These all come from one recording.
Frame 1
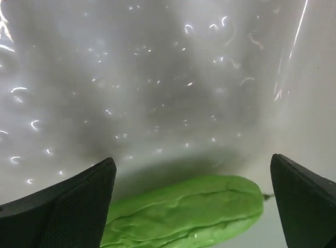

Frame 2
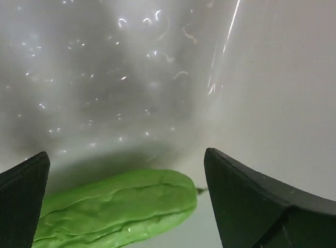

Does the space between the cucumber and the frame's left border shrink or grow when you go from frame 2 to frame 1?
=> grow
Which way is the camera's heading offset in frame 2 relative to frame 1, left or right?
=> right
